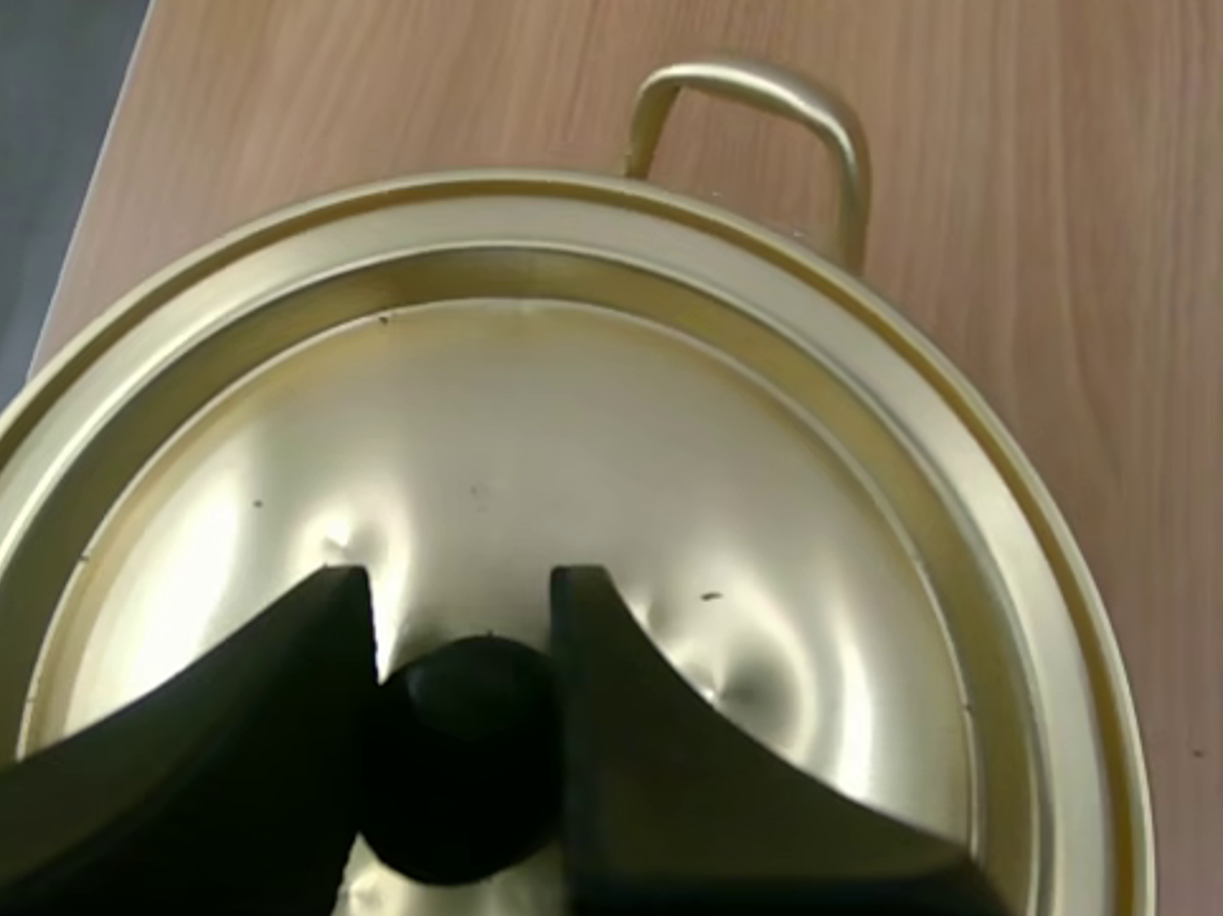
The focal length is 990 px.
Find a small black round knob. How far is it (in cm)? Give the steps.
Position in the image: (463, 752)
Edge pixels: (460, 640), (460, 881)
Size in the image = 881 - 640 = 241 px
Physical size ~ 2.7 cm
Depth = focal length * physical size / size in the image = 990 * 2.7 / 241 = 11.1 cm
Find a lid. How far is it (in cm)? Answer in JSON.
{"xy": [457, 384], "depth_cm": 15.0}
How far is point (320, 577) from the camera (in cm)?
11.8
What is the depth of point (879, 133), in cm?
27.5
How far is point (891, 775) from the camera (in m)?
0.130
